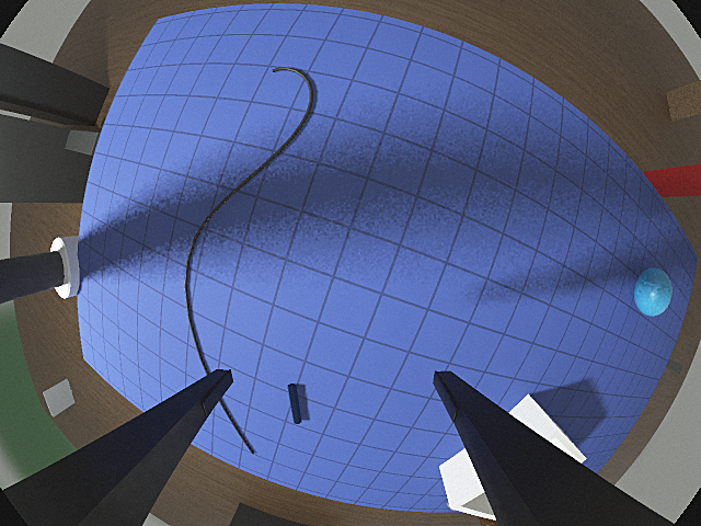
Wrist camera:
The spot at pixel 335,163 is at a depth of 186 millimetres.
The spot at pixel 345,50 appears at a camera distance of 171 millimetres.
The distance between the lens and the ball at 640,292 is 157 millimetres.
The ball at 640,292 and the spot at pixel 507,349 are 194 millimetres apart.
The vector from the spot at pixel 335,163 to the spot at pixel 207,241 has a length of 126 millimetres.
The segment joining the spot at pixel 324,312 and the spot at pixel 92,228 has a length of 316 millimetres.
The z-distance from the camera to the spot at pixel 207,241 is 200 millimetres.
